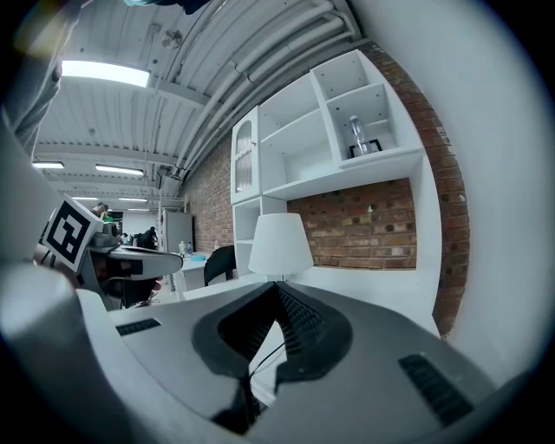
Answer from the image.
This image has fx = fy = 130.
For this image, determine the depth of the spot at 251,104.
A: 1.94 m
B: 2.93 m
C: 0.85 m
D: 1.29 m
D

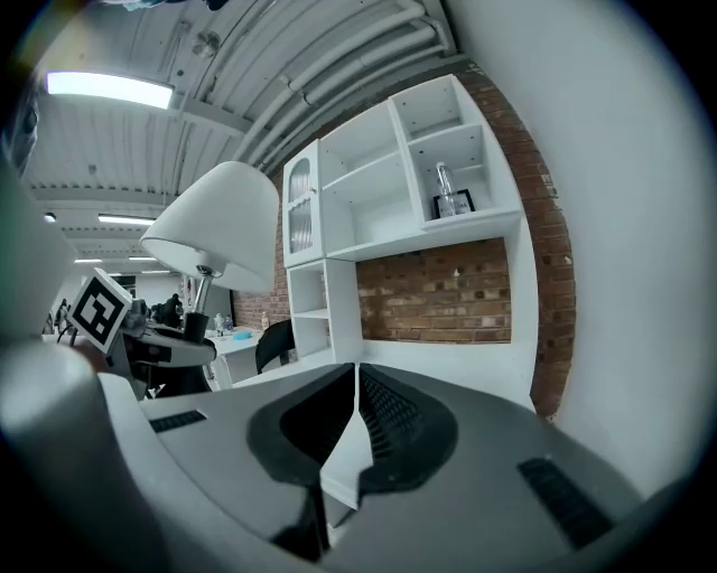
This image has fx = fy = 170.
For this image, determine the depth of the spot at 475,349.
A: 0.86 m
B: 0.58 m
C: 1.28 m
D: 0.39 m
B

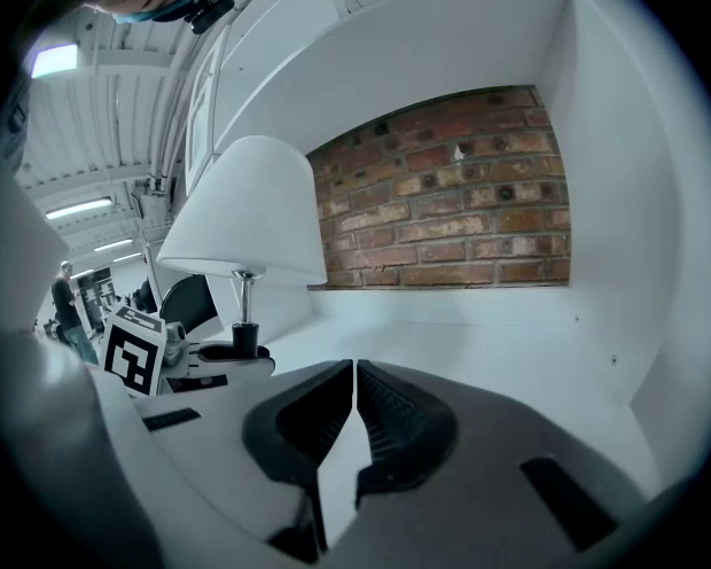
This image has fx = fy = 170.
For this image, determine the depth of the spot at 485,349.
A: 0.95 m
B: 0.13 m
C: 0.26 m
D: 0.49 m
C

